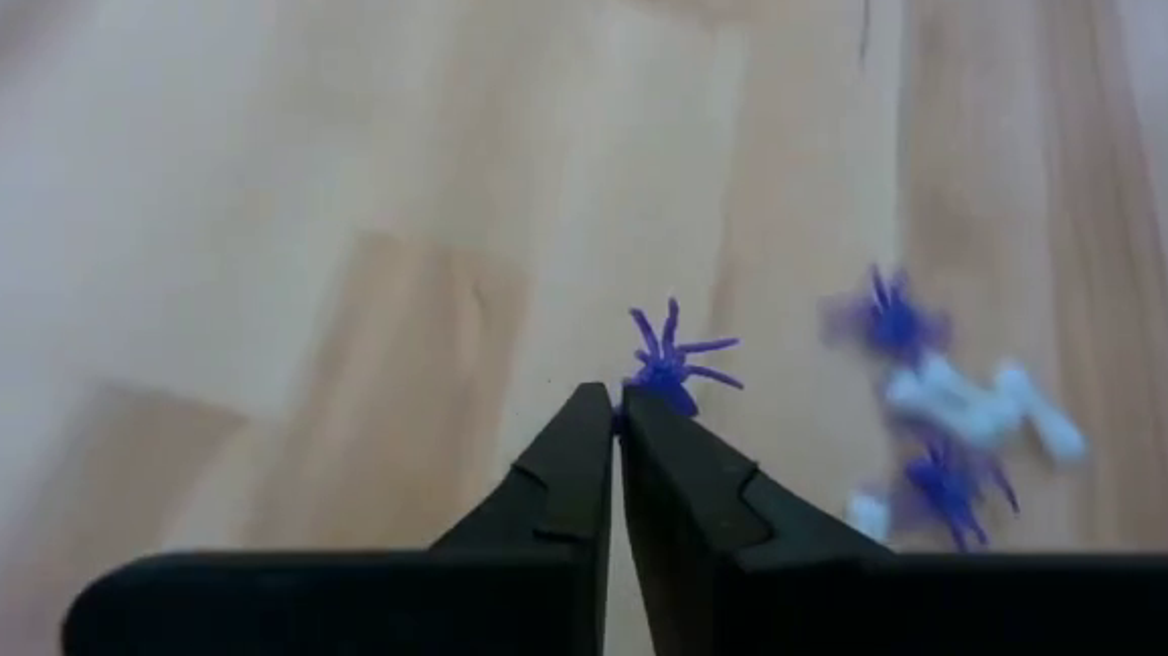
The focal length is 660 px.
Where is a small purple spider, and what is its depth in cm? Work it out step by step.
Location: (881, 316)
Endpoints: (849, 301), (948, 329)
Apparent span = √((948 - 849)² + (329 - 301)²) = 103 px
True span ≈ 2.6 cm
Depth = focal length × true span / apparent span = 660 × 2.6 / 103 = 16.7 cm
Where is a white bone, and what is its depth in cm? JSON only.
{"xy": [1061, 436], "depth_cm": 15.2}
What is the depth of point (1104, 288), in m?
0.173
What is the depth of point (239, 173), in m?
0.158
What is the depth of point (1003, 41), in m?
0.201
